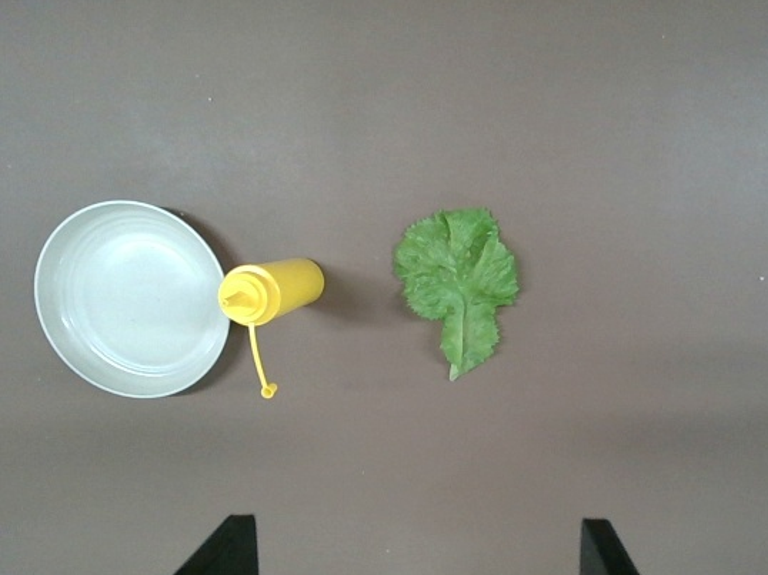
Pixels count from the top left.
[request] Estimate the distance between the fingertips and the yellow squeeze bottle @ <259, 293>. Use cm.
[reply] 30.1 centimeters.
[request] how much do we shift the wrist sideways to center the fingers on the green lettuce leaf @ <454, 267>
Use cm.
[reply] 0.9 centimeters to the right.
[request] How far must I push the gripper forward so the fingertips line up with the green lettuce leaf @ <454, 267>? Use cm.
[reply] 38.7 centimeters.
[request] What vertical offset, in the gripper frame, lies between the green lettuce leaf @ <454, 267> and the gripper's approach axis? Use cm.
[reply] 7.7 centimeters up.
